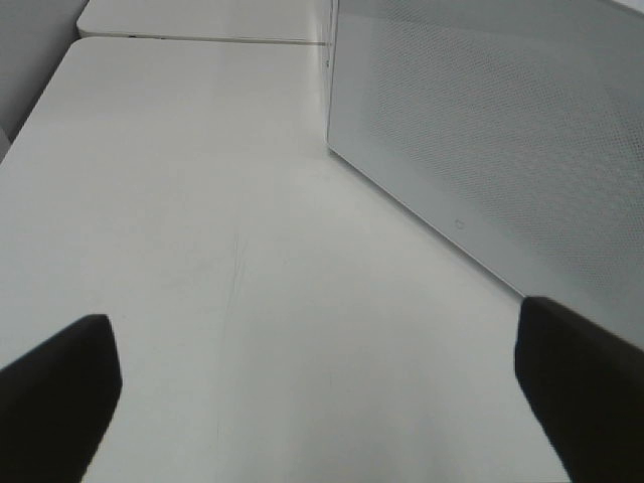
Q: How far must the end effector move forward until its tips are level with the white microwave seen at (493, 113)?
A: approx. 26.3 centimeters
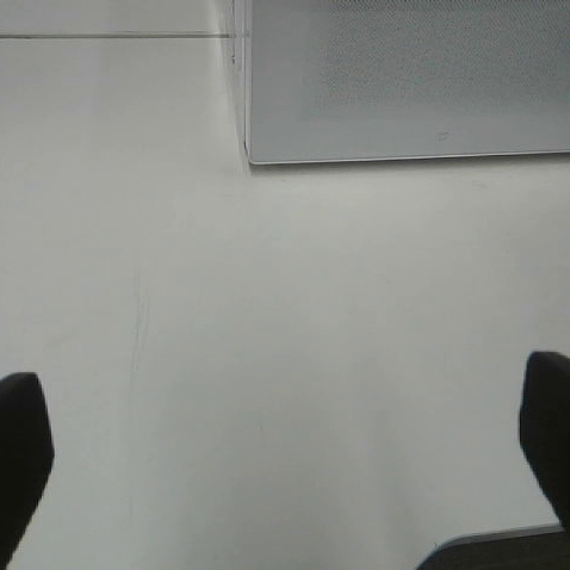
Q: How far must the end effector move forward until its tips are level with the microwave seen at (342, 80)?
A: approx. 38.0 centimeters
